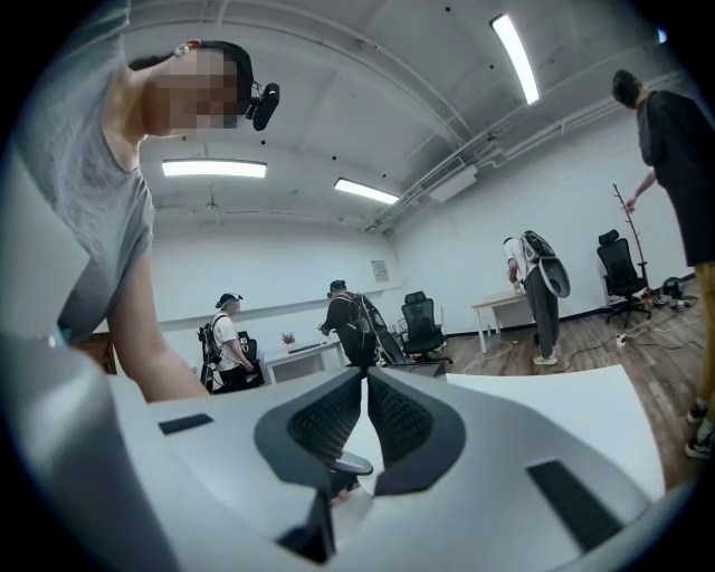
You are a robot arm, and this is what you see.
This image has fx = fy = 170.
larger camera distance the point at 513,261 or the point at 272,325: the point at 272,325
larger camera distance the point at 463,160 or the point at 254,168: the point at 463,160
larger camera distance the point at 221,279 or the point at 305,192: the point at 305,192
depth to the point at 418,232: 3.87 m
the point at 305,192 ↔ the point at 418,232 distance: 2.65 m
